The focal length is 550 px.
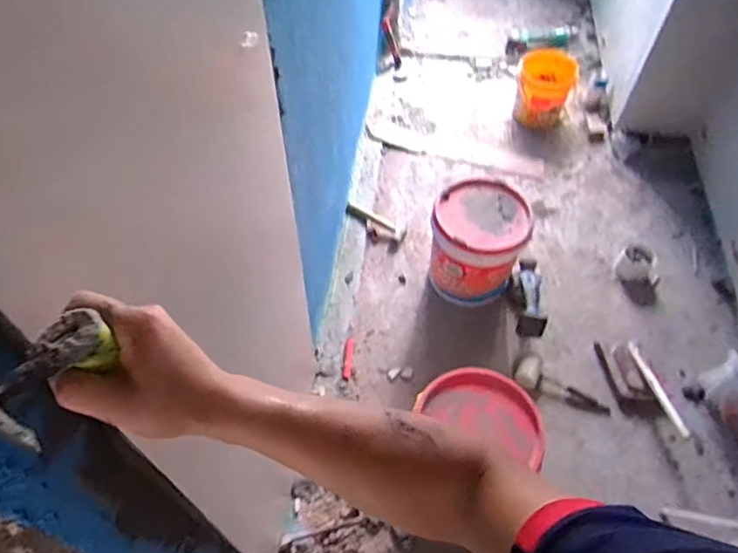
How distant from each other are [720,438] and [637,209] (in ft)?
2.880

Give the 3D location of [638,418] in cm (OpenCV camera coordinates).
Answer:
(82.4, 43.2, 173.5)

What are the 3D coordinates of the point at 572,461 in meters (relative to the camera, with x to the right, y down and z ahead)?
(0.581, 0.530, 1.620)

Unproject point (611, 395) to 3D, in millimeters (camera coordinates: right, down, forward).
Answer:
(753, 370, 1765)

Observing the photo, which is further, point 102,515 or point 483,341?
point 483,341

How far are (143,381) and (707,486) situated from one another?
5.754 ft

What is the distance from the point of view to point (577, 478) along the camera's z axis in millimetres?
1590

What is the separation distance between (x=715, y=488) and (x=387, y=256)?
1.208 meters

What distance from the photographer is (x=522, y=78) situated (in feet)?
7.578

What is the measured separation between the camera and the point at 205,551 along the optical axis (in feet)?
2.965

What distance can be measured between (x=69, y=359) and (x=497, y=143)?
7.502 ft

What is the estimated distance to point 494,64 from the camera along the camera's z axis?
259.3cm

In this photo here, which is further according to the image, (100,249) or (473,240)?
(473,240)

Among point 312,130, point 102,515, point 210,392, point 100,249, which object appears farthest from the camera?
point 312,130

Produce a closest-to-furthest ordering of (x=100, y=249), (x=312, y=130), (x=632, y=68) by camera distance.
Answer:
1. (x=100, y=249)
2. (x=312, y=130)
3. (x=632, y=68)

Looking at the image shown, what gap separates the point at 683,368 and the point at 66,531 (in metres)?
1.926

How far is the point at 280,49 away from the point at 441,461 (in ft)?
2.593

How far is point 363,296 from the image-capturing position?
192.7 centimetres

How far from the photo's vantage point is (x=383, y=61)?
252.8 centimetres

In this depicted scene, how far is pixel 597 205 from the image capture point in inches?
86.22

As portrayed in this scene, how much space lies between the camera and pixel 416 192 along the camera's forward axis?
222.6 cm

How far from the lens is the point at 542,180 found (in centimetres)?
225.8

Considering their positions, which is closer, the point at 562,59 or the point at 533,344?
the point at 533,344
